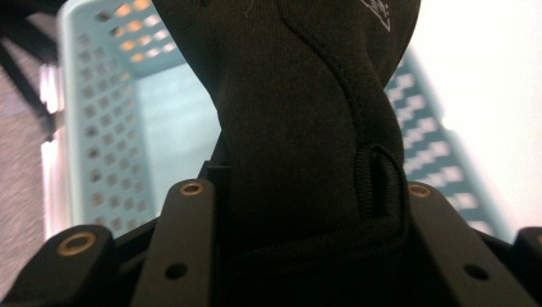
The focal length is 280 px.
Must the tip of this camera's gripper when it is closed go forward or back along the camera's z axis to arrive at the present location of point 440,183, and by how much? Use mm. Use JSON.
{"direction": "forward", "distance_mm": 99}

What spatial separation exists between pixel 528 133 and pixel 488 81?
5.2 centimetres

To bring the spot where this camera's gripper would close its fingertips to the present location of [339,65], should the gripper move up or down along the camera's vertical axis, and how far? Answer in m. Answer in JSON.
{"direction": "up", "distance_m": 0.025}

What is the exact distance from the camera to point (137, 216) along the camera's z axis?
0.240 meters

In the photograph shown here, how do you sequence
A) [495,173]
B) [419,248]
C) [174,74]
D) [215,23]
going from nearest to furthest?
[419,248] → [215,23] → [495,173] → [174,74]

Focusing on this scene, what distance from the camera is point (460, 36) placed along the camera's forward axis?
0.250 metres

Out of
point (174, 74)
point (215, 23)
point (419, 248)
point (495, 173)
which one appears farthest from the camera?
point (174, 74)

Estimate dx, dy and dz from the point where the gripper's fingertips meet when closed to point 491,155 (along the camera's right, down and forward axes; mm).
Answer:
(165, -1, 107)

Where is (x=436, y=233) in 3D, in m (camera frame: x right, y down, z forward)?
(0.037, 0.018, 0.061)

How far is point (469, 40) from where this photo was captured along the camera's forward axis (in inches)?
9.77

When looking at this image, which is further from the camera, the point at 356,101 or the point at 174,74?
the point at 174,74

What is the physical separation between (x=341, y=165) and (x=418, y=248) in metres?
0.025

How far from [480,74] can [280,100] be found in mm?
250

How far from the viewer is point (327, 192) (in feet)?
0.225

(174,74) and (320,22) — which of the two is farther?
(174,74)

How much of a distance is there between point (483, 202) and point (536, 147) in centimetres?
6.8

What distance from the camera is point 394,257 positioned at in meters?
0.062

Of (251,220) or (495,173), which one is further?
(495,173)

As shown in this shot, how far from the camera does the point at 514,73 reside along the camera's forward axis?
0.775 ft

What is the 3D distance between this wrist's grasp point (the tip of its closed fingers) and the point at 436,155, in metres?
0.161

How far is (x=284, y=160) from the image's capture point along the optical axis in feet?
0.230

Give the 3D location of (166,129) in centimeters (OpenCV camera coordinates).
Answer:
(-10.4, -2.4, 27.7)

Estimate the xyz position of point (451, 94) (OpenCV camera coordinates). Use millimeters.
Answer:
(154, -51, 235)

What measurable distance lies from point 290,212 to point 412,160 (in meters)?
0.183

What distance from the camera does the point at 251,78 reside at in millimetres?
74

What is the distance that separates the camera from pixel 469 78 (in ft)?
0.780

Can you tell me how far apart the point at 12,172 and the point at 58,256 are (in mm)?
1002
